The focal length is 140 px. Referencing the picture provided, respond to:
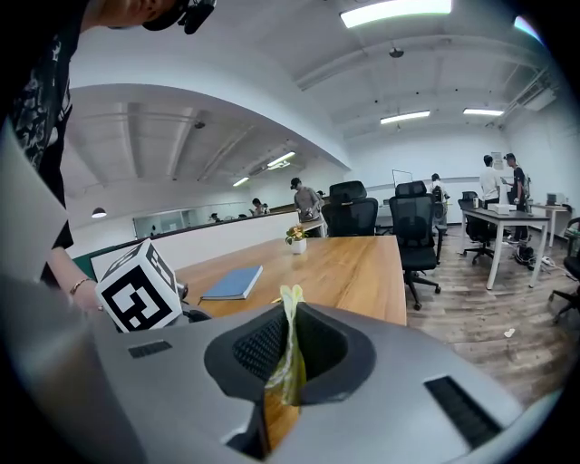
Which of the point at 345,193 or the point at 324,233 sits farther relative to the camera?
the point at 324,233

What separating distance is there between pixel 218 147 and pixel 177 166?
192.5 cm

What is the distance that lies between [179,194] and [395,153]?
25.598 feet

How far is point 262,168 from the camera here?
5141 millimetres

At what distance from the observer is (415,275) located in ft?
4.131

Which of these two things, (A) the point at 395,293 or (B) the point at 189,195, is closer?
(A) the point at 395,293

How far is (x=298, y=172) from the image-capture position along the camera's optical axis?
214.80 inches

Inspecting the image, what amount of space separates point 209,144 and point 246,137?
3.961ft

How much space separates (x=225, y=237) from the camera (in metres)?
0.958

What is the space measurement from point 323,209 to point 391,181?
12.743 ft

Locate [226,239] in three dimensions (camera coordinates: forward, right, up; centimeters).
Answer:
(96.3, -49.9, -3.8)

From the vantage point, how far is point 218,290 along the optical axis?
0.385 metres

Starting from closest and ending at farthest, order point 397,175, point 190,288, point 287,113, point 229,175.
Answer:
point 190,288 → point 287,113 → point 397,175 → point 229,175

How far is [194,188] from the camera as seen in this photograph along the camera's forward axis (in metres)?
4.824

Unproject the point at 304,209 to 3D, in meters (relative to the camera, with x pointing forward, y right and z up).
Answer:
(2.810, 0.250, 0.517)

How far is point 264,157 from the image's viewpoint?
16.035 ft

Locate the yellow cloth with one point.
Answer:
(289, 371)

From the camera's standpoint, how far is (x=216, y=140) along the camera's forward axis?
3335 mm
